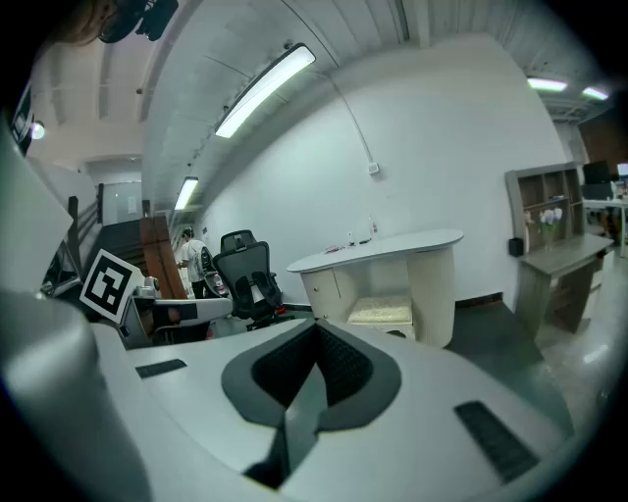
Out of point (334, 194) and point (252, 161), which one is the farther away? Point (252, 161)
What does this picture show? A fisheye view over a robot gripper shows a white-walled room with a rounded white table, a black office chair, a wooden desk with shelves and a person in the background.
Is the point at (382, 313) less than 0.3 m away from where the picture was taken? No
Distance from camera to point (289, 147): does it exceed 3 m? No
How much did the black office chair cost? The photo can't tell us what the chair cost.
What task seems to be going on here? No clear task; the gripper isn't visibly holding anything.
